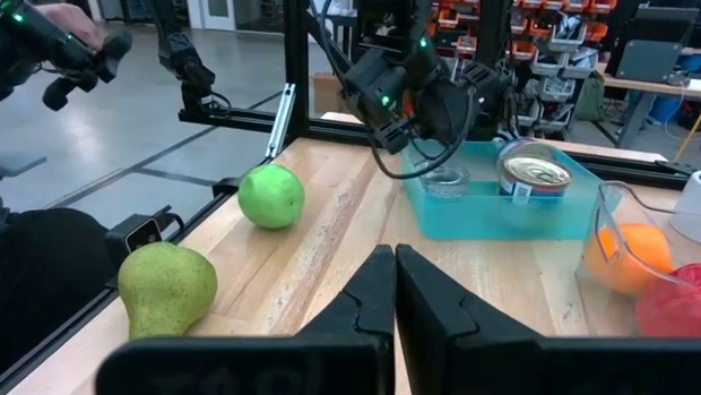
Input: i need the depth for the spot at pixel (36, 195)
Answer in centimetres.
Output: 203.9
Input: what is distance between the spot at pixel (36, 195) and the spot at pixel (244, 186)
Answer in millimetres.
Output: 2258
